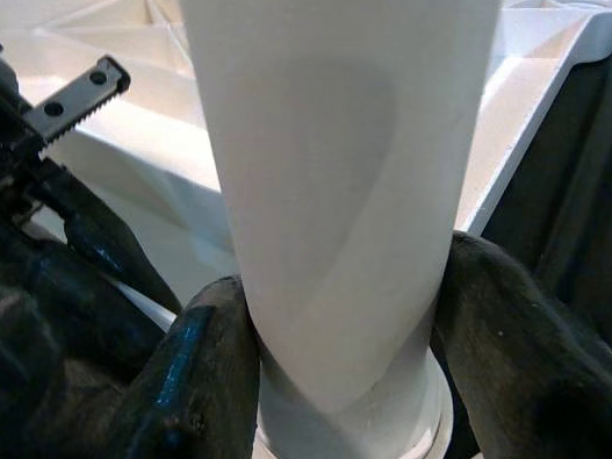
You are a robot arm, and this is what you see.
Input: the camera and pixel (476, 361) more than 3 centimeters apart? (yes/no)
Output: Yes.
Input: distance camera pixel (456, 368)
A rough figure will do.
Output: 7 centimeters.
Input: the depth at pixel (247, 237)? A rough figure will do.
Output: 7 centimeters.
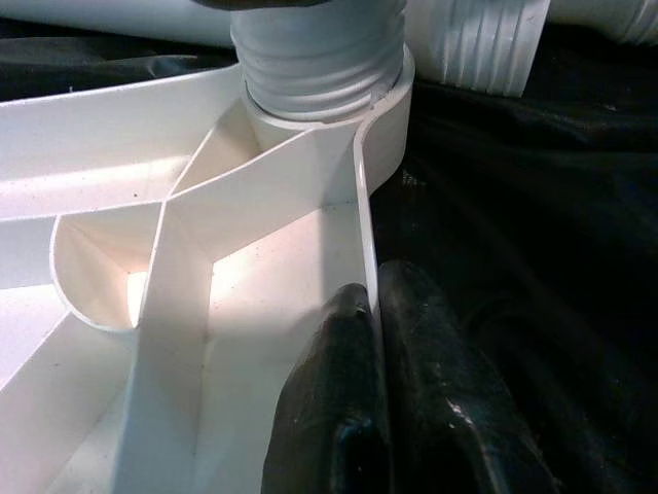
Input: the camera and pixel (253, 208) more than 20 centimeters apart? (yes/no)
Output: No.
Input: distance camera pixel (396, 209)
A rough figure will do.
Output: 15 centimeters.
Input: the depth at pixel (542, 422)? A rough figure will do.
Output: 10 centimeters.
